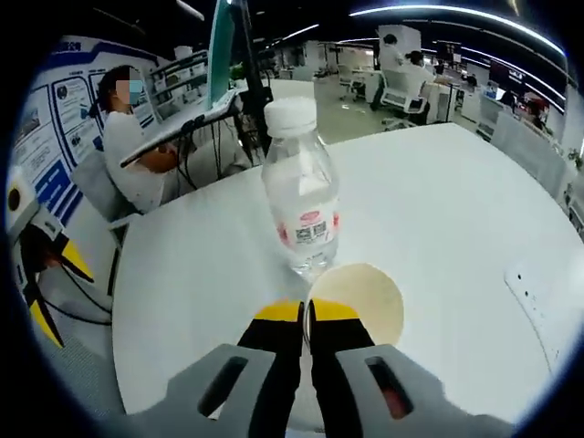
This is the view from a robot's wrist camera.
The distance between the lens and the spot at (355, 93) is 145 in.
The front-to-back separation from the spot at (387, 122) back to the spot at (303, 69) is 49 in.
Behind the spot at (379, 303), at a greater camera distance, sits the spot at (371, 246), by 5 in.
The estimated depth of the spot at (255, 286) from the camera is 8 in.
distance from the spot at (387, 122) to the spot at (447, 224) is roughly 111 in
The z-distance from the camera to the spot at (447, 224) is 9 in.
